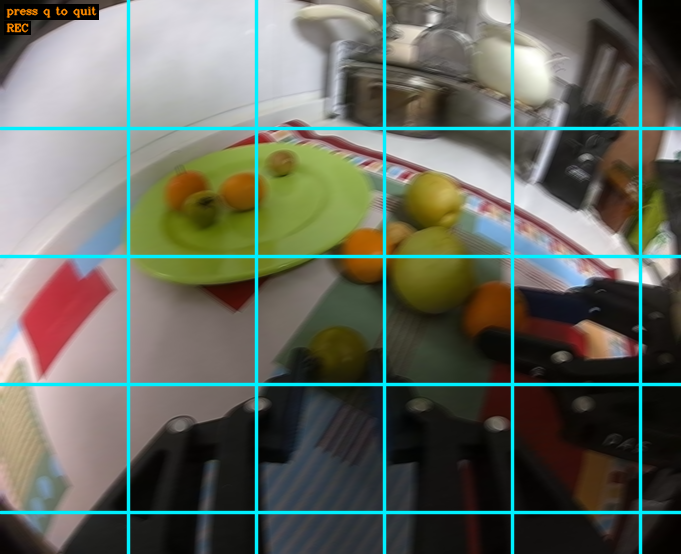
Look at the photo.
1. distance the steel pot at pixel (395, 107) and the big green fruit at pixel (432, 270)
Straight line: 0.374 m.
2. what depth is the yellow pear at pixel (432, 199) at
About 0.181 m.
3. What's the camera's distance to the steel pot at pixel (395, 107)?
Its depth is about 0.353 m.
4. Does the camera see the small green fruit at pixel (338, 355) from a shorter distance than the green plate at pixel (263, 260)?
Yes.
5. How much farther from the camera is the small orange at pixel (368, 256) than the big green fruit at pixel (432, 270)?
It's 0.023 m deeper.
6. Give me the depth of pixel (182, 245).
Somewhere near 0.169 m.
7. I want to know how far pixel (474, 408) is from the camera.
That's 0.116 m.
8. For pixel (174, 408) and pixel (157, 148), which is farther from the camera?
pixel (157, 148)
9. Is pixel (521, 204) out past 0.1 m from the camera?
Yes.
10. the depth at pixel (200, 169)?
Its depth is about 0.238 m.
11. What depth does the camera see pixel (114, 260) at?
0.167 m.
